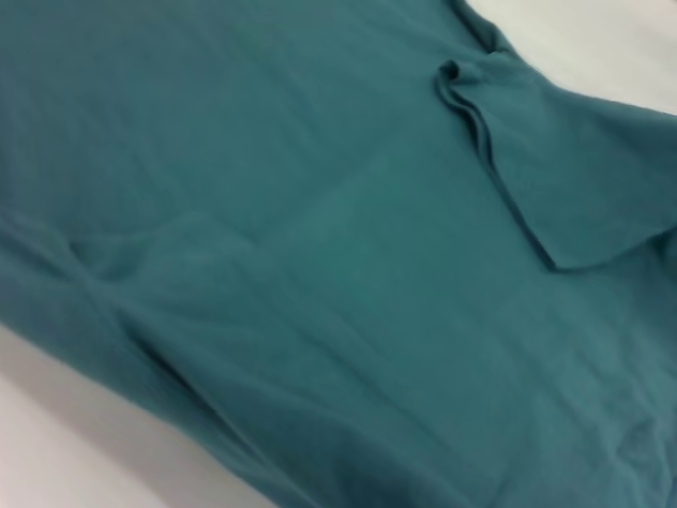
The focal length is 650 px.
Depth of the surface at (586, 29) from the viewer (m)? About 0.625 meters from the camera.
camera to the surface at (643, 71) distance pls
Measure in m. About 0.607 meters.
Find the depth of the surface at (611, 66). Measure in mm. Approximately 589 millimeters.
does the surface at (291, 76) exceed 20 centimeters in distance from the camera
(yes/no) Yes.
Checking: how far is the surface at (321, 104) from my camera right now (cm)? That's 41.3 centimeters.
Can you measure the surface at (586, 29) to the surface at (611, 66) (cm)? approx 5.9 centimeters
